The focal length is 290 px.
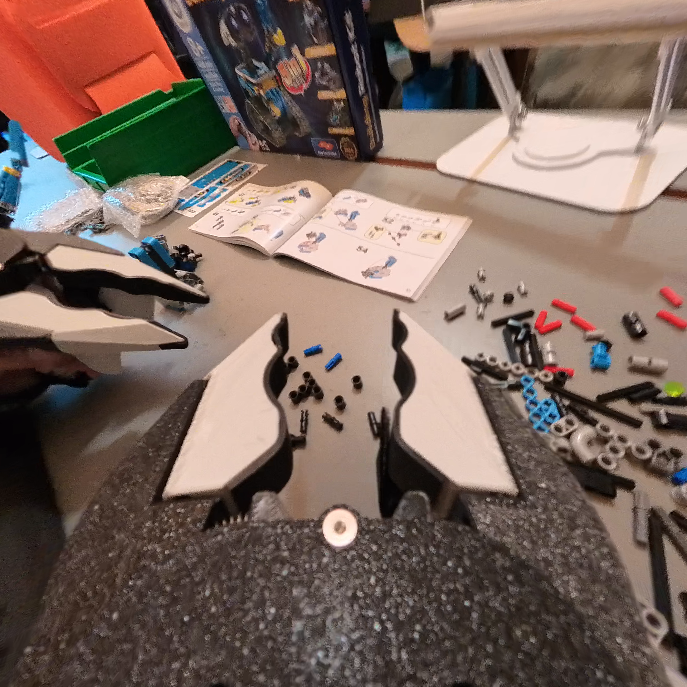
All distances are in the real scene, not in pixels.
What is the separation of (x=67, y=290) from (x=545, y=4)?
15.24 inches

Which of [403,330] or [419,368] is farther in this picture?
[403,330]

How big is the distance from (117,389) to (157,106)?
0.712 m

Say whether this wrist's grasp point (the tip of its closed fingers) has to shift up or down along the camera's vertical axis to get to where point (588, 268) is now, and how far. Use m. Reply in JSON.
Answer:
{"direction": "up", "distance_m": 0.045}

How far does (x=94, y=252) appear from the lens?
0.201 meters

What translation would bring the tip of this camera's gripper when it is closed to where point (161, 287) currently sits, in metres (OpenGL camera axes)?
(-0.127, 0.024, -0.050)

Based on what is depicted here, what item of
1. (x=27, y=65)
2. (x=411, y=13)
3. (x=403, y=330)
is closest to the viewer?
(x=403, y=330)

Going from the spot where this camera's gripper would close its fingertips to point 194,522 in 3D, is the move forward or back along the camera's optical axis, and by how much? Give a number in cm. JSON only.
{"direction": "back", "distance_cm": 9.6}

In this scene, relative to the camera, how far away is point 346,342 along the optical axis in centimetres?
24.2

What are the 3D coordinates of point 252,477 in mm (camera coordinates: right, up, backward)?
(-21, -30, -65)

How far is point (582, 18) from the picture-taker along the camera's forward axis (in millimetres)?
191

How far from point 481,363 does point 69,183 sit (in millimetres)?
1031

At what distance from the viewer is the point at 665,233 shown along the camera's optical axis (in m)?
0.234

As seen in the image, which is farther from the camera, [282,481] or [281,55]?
[281,55]

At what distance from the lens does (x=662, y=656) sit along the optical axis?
113mm

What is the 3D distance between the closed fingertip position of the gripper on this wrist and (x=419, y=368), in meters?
0.067

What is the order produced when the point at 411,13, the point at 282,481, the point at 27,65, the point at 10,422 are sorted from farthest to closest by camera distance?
the point at 27,65 → the point at 411,13 → the point at 10,422 → the point at 282,481

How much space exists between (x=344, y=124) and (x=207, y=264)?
27.0 cm

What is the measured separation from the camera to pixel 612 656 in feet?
0.133

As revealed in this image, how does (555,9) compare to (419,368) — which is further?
(555,9)

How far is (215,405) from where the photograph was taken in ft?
0.269

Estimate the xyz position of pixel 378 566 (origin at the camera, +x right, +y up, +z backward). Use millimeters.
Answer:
(6, -36, -47)

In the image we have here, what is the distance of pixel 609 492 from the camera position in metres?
0.141

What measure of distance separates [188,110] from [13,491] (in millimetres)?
617

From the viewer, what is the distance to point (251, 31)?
0.373 metres

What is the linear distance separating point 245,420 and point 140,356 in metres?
0.273

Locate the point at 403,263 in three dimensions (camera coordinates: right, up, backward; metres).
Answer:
(0.058, 0.078, -0.281)
